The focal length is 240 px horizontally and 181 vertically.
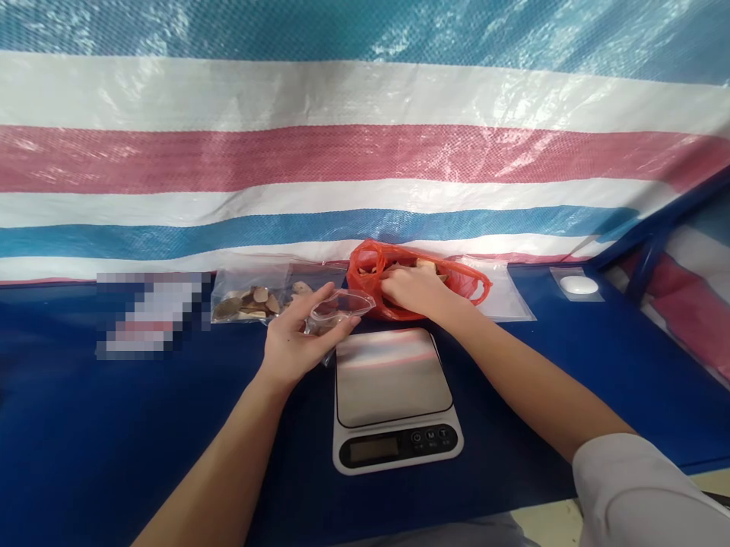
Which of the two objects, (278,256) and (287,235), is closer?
(287,235)

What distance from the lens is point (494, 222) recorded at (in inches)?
14.64

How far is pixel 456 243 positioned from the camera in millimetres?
417

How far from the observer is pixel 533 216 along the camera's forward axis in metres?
0.368

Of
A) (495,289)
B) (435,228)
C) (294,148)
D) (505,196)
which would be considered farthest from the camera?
(495,289)

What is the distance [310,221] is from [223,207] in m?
0.104

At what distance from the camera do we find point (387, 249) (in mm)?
382

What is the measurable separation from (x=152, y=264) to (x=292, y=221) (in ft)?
0.762

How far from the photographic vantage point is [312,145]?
0.258m

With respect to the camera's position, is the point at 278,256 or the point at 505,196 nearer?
the point at 505,196

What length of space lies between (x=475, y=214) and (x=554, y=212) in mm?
152

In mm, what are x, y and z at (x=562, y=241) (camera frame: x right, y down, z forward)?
(382, -83, 417)

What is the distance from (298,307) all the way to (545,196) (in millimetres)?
391

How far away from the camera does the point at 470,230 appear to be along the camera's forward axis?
15.12 inches

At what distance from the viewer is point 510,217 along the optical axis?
365 mm

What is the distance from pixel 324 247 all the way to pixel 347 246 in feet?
0.124

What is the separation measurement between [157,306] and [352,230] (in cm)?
31.6

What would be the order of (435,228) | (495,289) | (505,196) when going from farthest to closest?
(495,289) > (435,228) > (505,196)

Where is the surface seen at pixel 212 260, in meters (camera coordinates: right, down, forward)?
(-0.235, -0.027, 0.421)

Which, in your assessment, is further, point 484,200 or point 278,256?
point 278,256

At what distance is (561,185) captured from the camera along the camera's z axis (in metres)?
0.308

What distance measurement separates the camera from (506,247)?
1.454 ft

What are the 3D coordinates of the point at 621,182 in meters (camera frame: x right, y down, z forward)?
(0.386, -0.184, 0.312)
